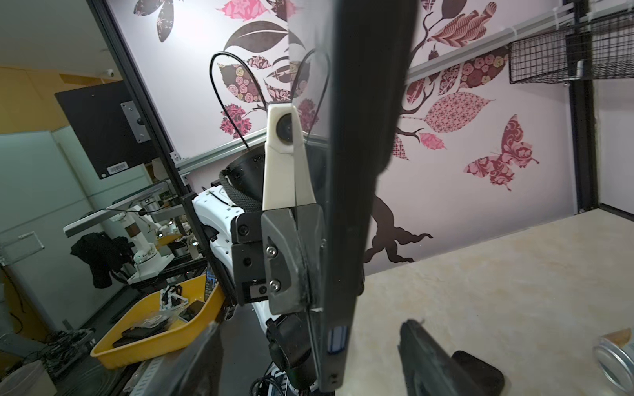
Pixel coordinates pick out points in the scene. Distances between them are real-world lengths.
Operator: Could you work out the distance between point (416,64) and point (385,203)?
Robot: Close to 13.6 inches.
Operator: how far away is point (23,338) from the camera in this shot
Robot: 80.1 inches from the camera.
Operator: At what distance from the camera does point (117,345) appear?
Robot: It's about 29.7 inches away.
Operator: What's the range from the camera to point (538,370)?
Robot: Around 16.4 inches.
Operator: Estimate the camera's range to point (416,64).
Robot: Looks like 25.3 inches.
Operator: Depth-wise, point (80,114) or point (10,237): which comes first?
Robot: Point (80,114), I think.
